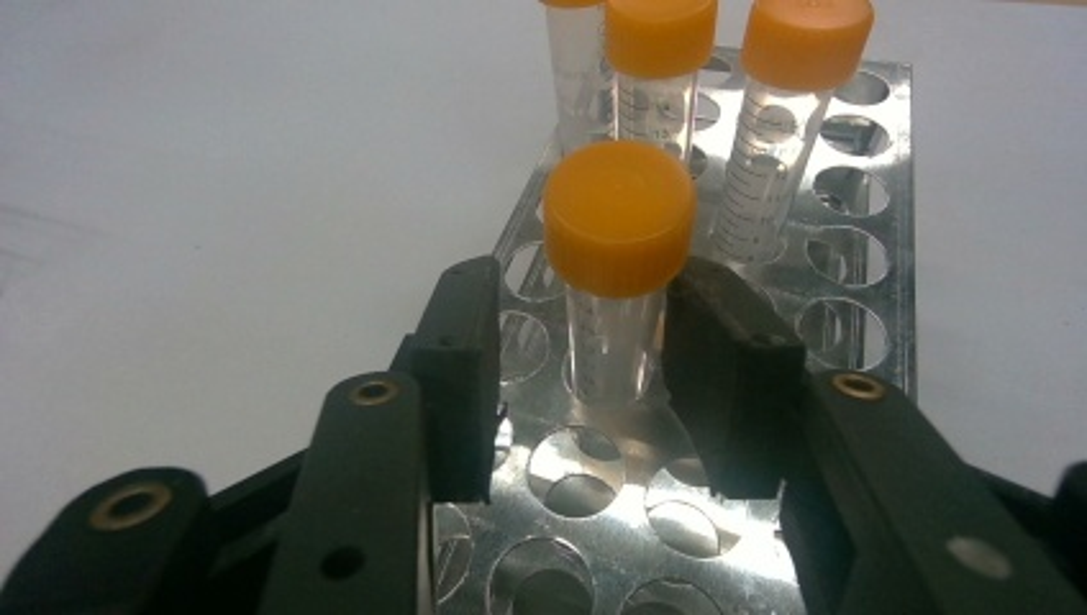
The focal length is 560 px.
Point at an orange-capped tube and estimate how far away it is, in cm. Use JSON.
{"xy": [806, 37], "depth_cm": 9.5}
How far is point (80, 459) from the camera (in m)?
0.200
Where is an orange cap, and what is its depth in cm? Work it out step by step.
Pixel: (662, 32)
Edge pixels: (608, 39), (711, 39)
Size in pixels = 711 - 608 = 103 px
Actual size: about 1.9 cm
Depth = focal length * actual size / size in pixels = 560 * 1.9 / 103 = 10.3 cm
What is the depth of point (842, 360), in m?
0.119
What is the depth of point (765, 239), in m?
0.135
